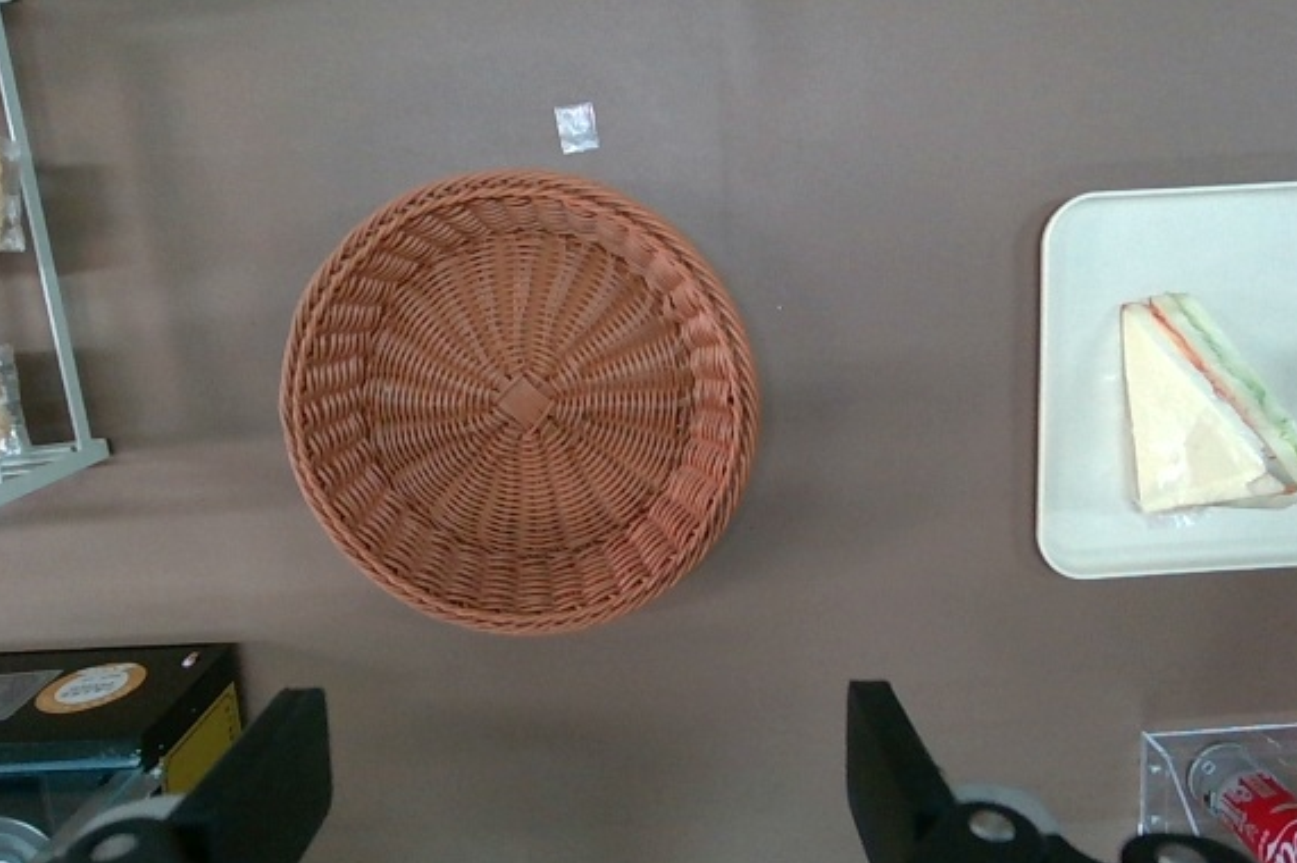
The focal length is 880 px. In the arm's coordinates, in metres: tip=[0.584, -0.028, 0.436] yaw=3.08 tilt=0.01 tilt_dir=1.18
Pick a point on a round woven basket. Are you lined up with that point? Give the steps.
Round woven basket: at (521, 373)
Going straight down, the gripper lands at: (628, 340)
Gap right in the picture: about -0.071 m
Gap up in the picture: about -0.021 m
Picture right, in the arm's axes = (cos(yaw), sin(yaw)) = (cos(3.08), sin(3.08)) = (-0.998, 0.062)
Picture up, in the arm's axes = (-sin(yaw), cos(yaw)) = (-0.062, -0.998)
Move = gap right * picture right + gap up * picture up = -0.071 * (-0.998, 0.062) + (-0.021) * (-0.062, -0.998) = (0.072, 0.017) m
New position = tip + move = (0.584, -0.028) + (0.072, 0.017) = (0.656, -0.011) m
Length of the move = sqrt(0.072^2 + 0.017^2) = 0.074 m
Lined up (within 0.02 m)? 0.074 >= 0.02, so no
